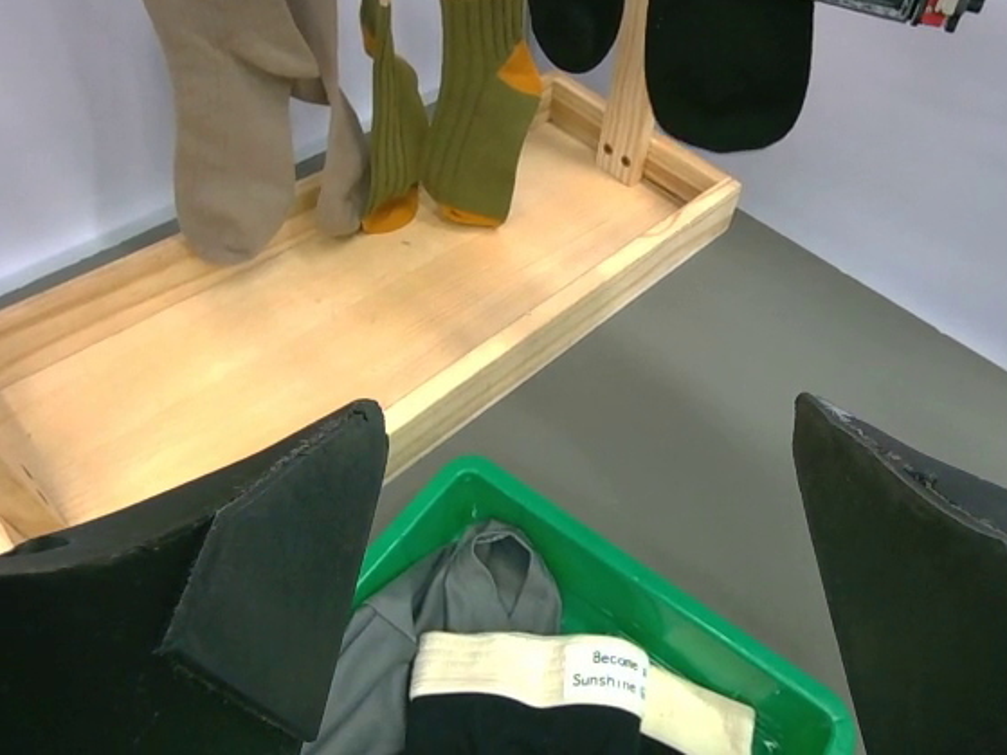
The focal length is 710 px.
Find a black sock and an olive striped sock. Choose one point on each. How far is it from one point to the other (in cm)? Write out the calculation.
Black sock: pixel (726, 42), depth ≈ 32.7 cm
Olive striped sock: pixel (490, 80), depth ≈ 52.4 cm
Difference in the image plane ≈ 14.5 cm
Depth difference = 52.4 - 32.7 = 19.7 cm
Total distance = sqrt(difference in the image plane^2 + depth difference^2) = sqrt(14.5^2 + 19.7^2) = 24.5 cm
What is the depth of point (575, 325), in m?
0.526
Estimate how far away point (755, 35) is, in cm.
31.9
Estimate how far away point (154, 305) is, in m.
0.505
